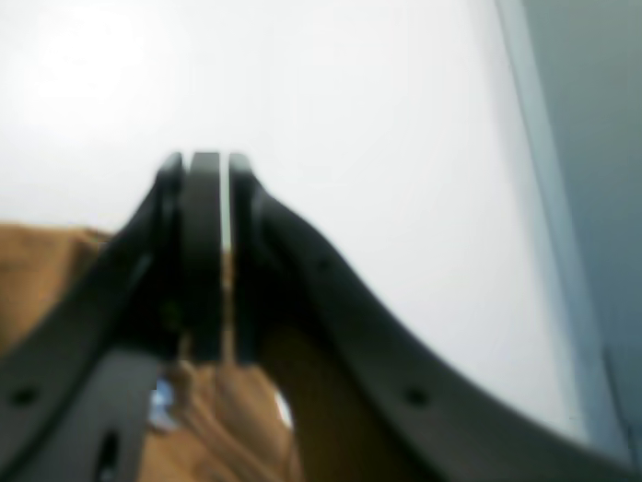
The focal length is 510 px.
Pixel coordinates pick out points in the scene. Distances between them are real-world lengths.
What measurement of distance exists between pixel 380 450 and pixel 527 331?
48.7 cm

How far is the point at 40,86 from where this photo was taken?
196mm

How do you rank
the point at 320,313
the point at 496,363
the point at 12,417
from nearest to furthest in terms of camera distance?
1. the point at 12,417
2. the point at 320,313
3. the point at 496,363

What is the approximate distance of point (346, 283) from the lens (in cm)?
8.1

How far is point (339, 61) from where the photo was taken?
0.347 meters

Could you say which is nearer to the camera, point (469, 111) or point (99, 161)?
point (99, 161)

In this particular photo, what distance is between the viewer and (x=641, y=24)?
0.546m

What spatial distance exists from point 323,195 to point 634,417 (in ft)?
1.866

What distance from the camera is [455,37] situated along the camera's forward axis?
472mm

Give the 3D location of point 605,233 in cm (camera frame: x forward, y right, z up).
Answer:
(62.5, 30.3, 1.0)

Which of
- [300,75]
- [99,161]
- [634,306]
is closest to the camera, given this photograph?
[99,161]

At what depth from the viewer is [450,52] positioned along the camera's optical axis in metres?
0.463

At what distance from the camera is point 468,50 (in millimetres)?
487

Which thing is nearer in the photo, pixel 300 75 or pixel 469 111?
pixel 300 75

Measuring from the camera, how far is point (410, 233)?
0.387 metres

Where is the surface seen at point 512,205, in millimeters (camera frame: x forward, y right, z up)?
(515, 173, 34)

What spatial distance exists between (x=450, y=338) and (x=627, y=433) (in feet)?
1.406

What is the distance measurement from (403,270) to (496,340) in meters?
0.141

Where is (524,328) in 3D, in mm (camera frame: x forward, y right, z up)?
(508, 179, -78)

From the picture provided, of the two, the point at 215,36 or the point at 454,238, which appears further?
the point at 454,238

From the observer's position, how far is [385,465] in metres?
0.061

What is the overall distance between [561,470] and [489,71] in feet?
1.681
